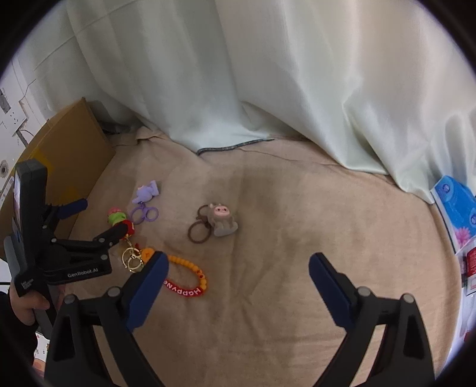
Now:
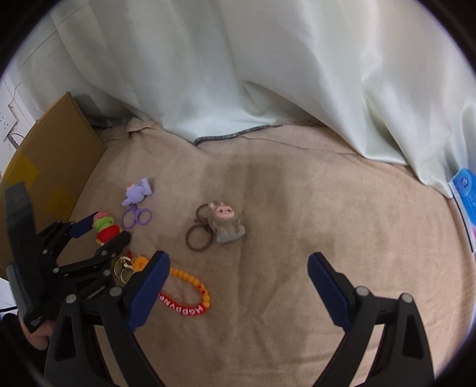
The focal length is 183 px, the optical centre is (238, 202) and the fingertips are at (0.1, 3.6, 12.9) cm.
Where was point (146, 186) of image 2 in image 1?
[155, 188]
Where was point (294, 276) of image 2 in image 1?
[277, 265]
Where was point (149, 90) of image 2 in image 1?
[159, 103]
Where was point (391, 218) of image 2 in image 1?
[368, 220]
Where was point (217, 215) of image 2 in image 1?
[215, 213]
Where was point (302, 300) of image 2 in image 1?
[285, 285]
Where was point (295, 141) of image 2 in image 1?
[284, 154]
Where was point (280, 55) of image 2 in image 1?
[271, 82]
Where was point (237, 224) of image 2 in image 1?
[231, 221]
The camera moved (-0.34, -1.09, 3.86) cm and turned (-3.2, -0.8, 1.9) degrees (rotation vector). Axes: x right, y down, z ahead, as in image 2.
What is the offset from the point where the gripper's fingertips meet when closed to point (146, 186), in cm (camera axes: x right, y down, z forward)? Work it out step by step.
Match in image 1: (155, 188)
Lens distortion: too large to triangulate
Depth by eye ≈ 20.8 cm
Right of the camera ≈ -11.4 cm
Down from the camera ≈ -2.0 cm
From the fingertips = (right, down, depth) - fingertips = (-11.4, -2.0, 20.8) - (0.1, 3.6, 12.9) = (-11.5, -5.6, 7.9) cm
Between the fingers? no
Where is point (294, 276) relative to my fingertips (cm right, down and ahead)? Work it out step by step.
Match in image 1: (277, 265)
Lens distortion: too large to triangulate
Depth by eye ≈ 14.9 cm
Right of the camera ≈ 5.1 cm
Down from the camera ≈ 6.6 cm
From the fingertips = (right, down, depth) - fingertips = (5.1, 6.6, 14.9) - (0.1, 3.6, 12.9) = (5.0, 3.0, 2.0) cm
Between the fingers? no
